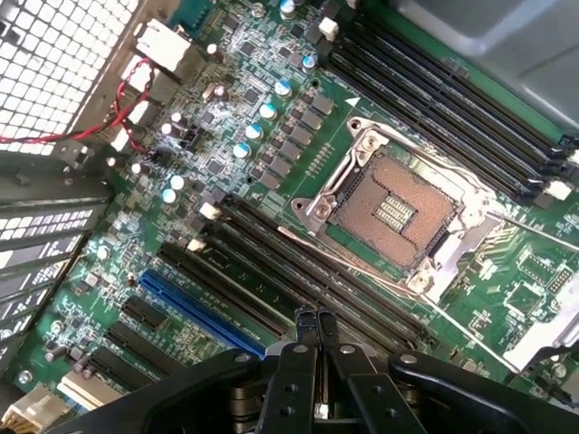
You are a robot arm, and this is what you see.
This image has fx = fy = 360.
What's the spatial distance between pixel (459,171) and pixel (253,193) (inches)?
4.6 inches
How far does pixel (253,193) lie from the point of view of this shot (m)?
0.210 metres
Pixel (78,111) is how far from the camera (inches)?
6.9 inches
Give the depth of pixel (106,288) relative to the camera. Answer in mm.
222 millimetres
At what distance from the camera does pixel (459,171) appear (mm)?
200 millimetres
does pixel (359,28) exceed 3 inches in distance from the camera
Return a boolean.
true
